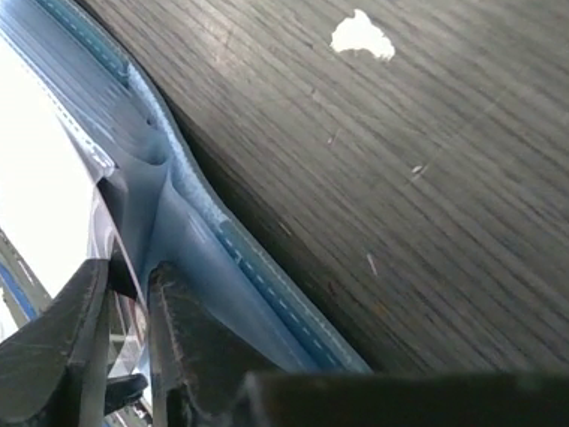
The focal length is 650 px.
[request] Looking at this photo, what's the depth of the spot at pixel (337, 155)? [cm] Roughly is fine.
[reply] It's roughly 10 centimeters from the lens.
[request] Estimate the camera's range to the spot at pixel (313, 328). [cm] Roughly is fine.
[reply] 12 centimeters from the camera.
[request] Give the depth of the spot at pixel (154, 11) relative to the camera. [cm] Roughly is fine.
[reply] It's 12 centimeters away.
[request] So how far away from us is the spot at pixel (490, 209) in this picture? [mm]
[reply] Estimated at 89 millimeters.
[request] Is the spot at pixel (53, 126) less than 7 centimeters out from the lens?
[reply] Nope.
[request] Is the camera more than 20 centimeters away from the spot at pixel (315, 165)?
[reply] Nope.
